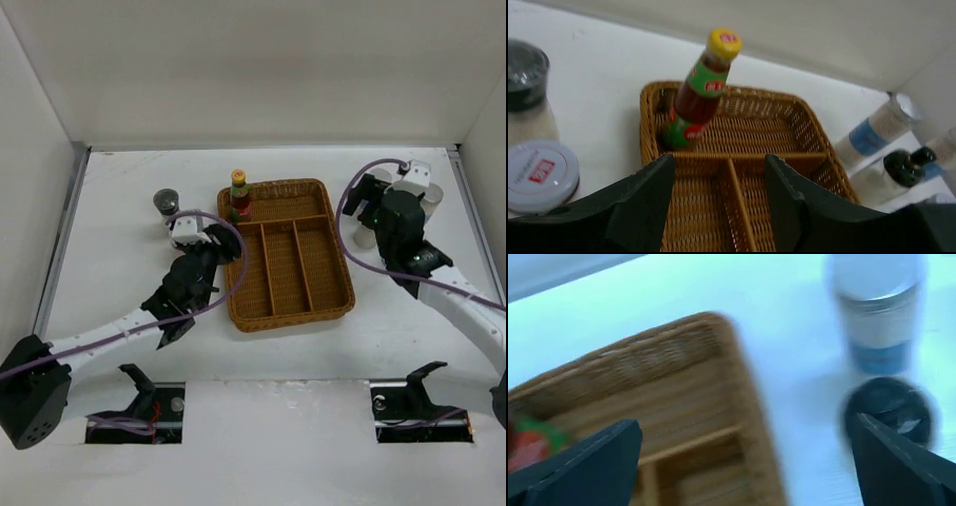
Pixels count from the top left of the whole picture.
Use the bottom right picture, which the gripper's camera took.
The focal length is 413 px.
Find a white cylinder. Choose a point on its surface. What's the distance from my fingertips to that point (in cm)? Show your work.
Where the fingertips would meet: at (744, 426), depth ≈ 14.9 cm
White cylinder: at (876, 300), depth ≈ 24.6 cm
Forward = object depth - fingertip depth = 24.6 - 14.9 = 9.7 cm
Right of the fingertips ≈ 7.6 cm
Down from the fingertips ≈ -6.2 cm
Distance = √(forward² + right² + down²) = √(9.7² + 7.6² + (-6.2)²) = 13.8 cm
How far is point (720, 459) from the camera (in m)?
0.369
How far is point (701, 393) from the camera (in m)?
0.417
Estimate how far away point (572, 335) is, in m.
0.527
